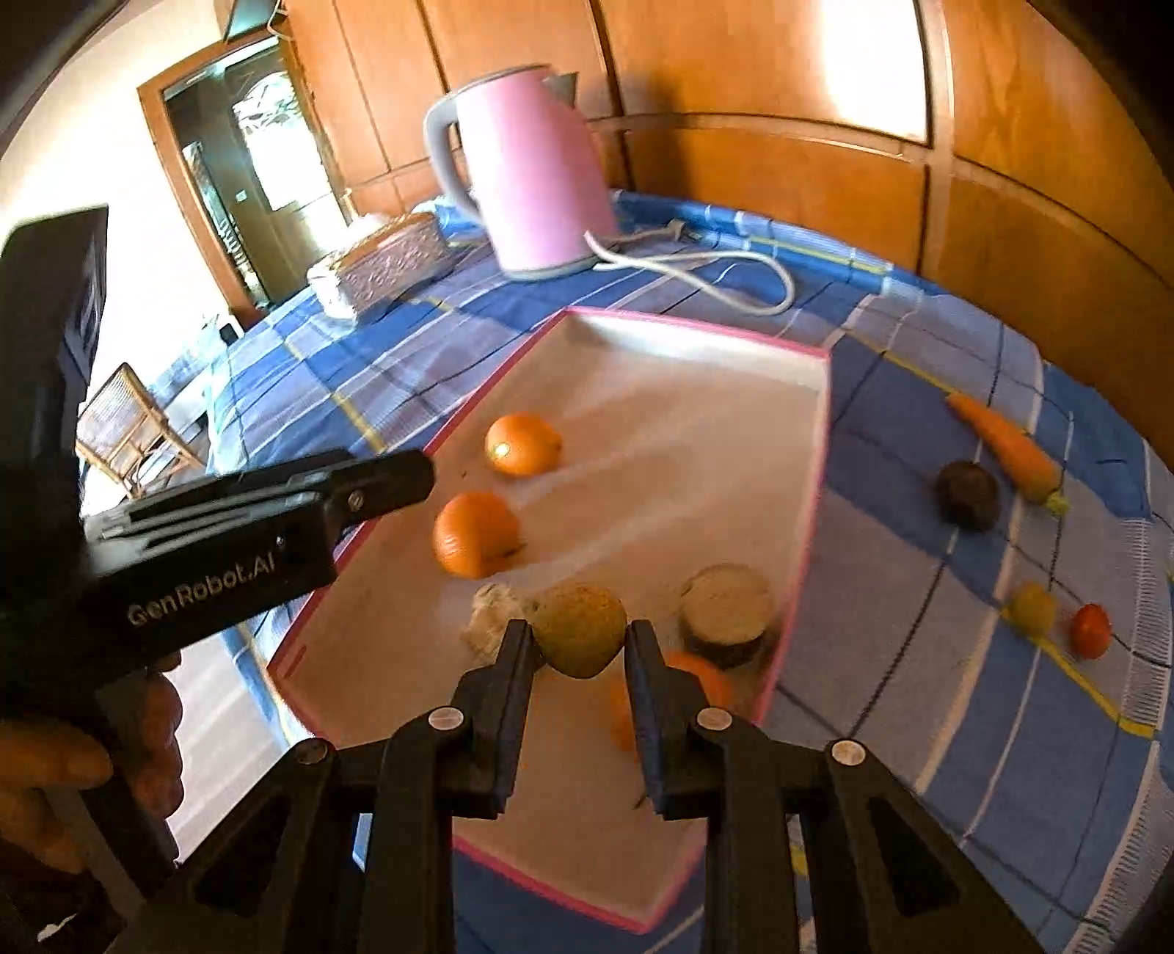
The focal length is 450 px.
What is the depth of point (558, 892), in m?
0.101
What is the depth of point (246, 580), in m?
0.068
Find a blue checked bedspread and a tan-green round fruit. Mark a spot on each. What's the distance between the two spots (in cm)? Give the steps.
Blue checked bedspread: at (307, 385), depth ≈ 40.8 cm
Tan-green round fruit: at (580, 624), depth ≈ 11.2 cm
Gap across the image ≈ 33.3 cm
Depth gap = 40.8 - 11.2 = 29.6 cm
Distance = √(gap across the image² + depth gap²) = √(33.3² + 29.6²) = 44.6 cm
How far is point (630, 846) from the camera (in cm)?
12.5
